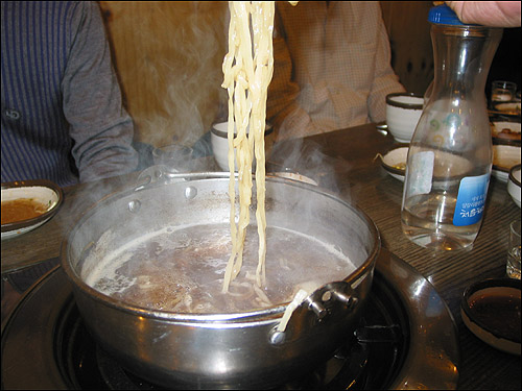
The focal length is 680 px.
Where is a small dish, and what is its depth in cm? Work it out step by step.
Pixel: (396, 161)
Edges: (394, 177), (398, 144)
Apparent size = sqrt((398 - 394)**2 + (177 - 144)**2) = 33 px
Physical size ~ 5.2 cm
Depth = focal length * physical size / apparent size = 680 * 5.2 / 33 = 107.2 cm
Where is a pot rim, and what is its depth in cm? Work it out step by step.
Pixel: (219, 316)
Edges: (66, 272), (379, 250)
Apparent size = sqrt((379 - 66)**2 + (272 - 250)**2) = 314 px
Physical size ~ 24.8 cm
Depth = focal length * physical size / apparent size = 680 * 24.8 / 314 = 53.7 cm
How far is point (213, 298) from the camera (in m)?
0.655
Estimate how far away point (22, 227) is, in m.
0.818
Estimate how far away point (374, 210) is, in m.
0.907
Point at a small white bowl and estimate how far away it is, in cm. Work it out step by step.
Pixel: (223, 144)
Edges: (212, 145), (273, 142)
Apparent size = sqrt((273 - 212)**2 + (145 - 142)**2) = 61 px
Physical size ~ 9.0 cm
Depth = focal length * physical size / apparent size = 680 * 9.0 / 61 = 100.3 cm
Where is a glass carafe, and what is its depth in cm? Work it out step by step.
Pixel: (451, 139)
Edges: (439, 249), (464, 26)
Apparent size = sqrt((464 - 439)**2 + (249 - 26)**2) = 224 px
Physical size ~ 27.4 cm
Depth = focal length * physical size / apparent size = 680 * 27.4 / 224 = 83.2 cm
